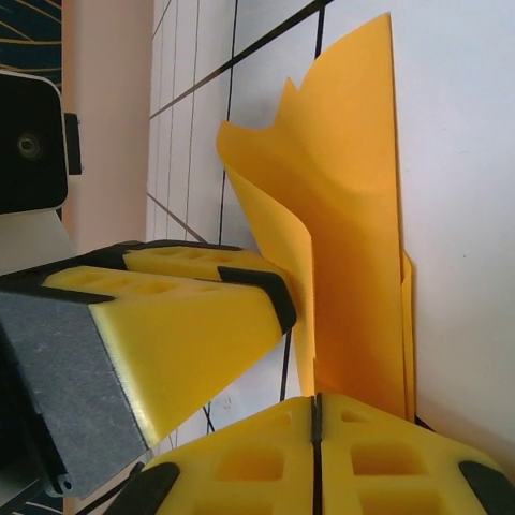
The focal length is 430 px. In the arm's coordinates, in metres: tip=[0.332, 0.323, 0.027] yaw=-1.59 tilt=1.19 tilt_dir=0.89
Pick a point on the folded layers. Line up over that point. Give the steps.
Folded layers: at (357, 214)
Where the gripper would land: (378, 410)
Offset right in the picture ~ 0.001 m
Offset up in the picture ~ 0.046 m
Picture right, in the arm's axes = (cos(yaw), sin(yaw)) = (cos(-1.59), sin(-1.59)) = (-0.019, -1.000)
Picture up, in the arm's axes = (-sin(yaw), cos(yaw)) = (1.000, -0.019)
Move = offset right * picture right + offset up * picture up = 0.001 * (-0.019, -1.000) + 0.046 * (1.000, -0.019) = (0.046, -0.002) m
Target = tip + move = (0.332, 0.323) + (0.046, -0.002) = (0.378, 0.321) m
Length of the move = sqrt(0.046**2 + (-0.002)**2) = 0.046 m
Lined up before moving (within 0.02 m)? 0.046 >= 0.02, so no
